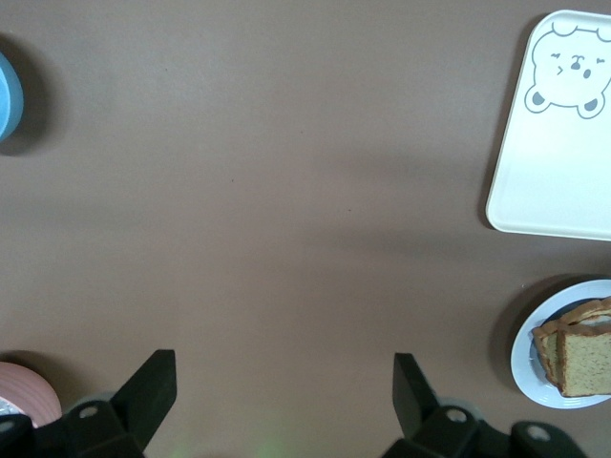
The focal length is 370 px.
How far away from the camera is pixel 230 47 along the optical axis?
0.424m

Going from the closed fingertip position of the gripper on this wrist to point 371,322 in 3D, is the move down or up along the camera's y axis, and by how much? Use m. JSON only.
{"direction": "down", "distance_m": 0.068}

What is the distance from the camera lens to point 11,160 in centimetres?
45.0

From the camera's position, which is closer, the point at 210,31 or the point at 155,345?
the point at 210,31

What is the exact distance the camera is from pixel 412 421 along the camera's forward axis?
0.397 ft

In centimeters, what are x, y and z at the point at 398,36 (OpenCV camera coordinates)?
(10.5, -23.0, 42.9)

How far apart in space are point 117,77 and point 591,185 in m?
0.617

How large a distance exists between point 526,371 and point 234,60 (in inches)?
23.31

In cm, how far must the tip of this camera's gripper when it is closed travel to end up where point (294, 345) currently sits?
39.7

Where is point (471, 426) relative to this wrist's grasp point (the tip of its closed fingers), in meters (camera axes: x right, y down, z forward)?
(0.055, -0.009, -0.063)

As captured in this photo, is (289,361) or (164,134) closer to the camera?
(164,134)

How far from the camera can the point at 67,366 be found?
1.770 ft

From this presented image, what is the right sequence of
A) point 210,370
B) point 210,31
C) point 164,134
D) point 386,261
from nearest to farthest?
point 210,31 → point 164,134 → point 386,261 → point 210,370

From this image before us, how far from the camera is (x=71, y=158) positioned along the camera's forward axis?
45.2 centimetres

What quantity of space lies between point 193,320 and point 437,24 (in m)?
0.494

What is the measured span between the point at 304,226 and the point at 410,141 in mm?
175

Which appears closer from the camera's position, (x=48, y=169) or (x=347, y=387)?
(x=48, y=169)

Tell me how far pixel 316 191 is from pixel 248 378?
0.998 ft

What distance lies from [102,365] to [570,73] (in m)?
0.742

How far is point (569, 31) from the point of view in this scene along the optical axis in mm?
434

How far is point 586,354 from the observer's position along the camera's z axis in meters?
0.505

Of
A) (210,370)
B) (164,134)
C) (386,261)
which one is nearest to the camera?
(164,134)

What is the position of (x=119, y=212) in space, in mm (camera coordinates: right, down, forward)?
(-244, -27, 475)

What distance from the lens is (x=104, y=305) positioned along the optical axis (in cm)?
51.3

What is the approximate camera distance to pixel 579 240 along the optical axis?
1.707 feet

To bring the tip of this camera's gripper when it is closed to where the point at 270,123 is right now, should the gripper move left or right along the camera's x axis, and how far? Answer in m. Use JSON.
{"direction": "left", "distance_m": 0.036}

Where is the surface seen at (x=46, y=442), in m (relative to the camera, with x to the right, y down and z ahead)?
(-0.072, 0.058, 0.101)
